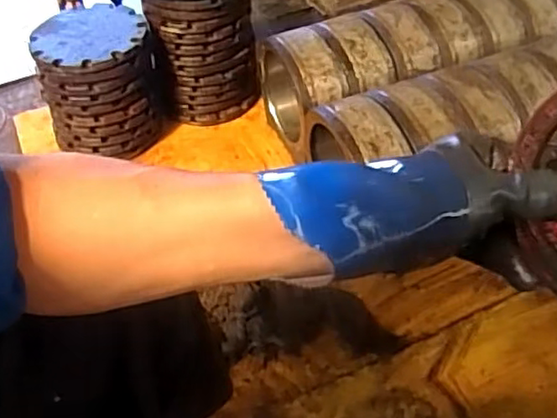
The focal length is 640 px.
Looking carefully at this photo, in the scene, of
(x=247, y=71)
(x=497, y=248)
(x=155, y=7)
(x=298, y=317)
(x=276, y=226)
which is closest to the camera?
(x=276, y=226)

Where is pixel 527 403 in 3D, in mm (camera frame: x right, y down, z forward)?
(341, 262, 902)

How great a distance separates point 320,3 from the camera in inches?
65.50

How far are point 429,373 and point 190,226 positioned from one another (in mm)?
654

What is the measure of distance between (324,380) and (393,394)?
0.323 feet

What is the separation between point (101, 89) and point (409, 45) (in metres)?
0.566

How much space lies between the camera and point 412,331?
3.263ft

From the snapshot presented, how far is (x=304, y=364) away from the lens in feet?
3.163

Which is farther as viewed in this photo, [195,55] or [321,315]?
[195,55]

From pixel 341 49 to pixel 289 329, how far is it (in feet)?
1.620

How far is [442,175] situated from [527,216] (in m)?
0.062

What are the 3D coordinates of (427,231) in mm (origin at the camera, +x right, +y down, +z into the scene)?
(89, 12, 380)

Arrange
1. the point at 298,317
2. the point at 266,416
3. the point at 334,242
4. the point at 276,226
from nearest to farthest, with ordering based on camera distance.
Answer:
1. the point at 334,242
2. the point at 276,226
3. the point at 266,416
4. the point at 298,317

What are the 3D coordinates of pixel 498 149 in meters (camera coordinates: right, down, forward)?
(0.149, -0.041, 0.426)

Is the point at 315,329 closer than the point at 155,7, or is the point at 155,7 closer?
the point at 315,329

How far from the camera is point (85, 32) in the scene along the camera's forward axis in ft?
3.789

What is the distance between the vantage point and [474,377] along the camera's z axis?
0.933 meters

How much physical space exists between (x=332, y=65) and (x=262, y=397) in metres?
0.552

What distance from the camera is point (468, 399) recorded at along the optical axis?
0.914m

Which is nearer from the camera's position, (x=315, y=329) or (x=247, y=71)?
(x=315, y=329)

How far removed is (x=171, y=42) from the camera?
120.8cm

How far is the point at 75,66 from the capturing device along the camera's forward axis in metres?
1.101

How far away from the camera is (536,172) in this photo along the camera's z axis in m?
0.409
